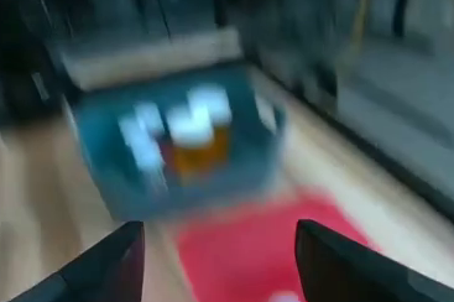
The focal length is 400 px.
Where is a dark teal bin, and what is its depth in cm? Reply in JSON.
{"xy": [241, 177], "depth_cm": 39.8}
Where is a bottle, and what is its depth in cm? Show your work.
Position in the image: (192, 131)
Endpoints: (173, 145), (212, 138)
Size in pixels = √((212 − 173)² + (145 − 138)²) = 40 px
Physical size ≈ 4.3 cm
Depth = focal length × physical size ÷ size in pixels = 400 × 4.3 ÷ 40 = 43.0 cm
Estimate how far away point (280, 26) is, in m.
3.305
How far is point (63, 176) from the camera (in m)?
0.482
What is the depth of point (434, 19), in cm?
322.1
